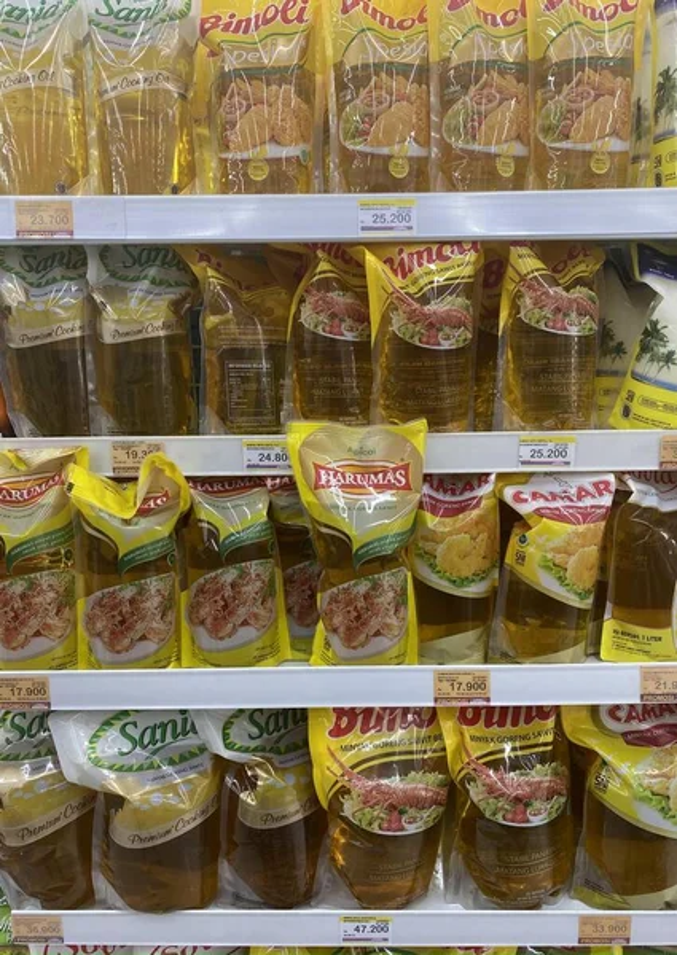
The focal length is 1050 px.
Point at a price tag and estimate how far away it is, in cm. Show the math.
Position in the image: (547, 451)
Opposite edges: (518, 454), (575, 449)
Size in the image = √((575 − 518)² + (454 − 449)²) = 57 px
Real size ≈ 6.4 cm
Distance = focal length × real size / size in the image = 1050 × 6.4 / 57 = 117.9 cm
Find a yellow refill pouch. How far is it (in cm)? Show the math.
Position in the image: (360, 535)
Opposite edges: (354, 430), (370, 662)
Size in the image = √((370 − 354)² + (662 − 430)²) = 233 px
Real size ≈ 26.2 cm
Distance = focal length × real size / size in the image = 1050 × 26.2 / 233 = 118.1 cm
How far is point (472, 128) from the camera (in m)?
1.154
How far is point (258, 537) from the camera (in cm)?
121.6
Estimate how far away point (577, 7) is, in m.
1.155
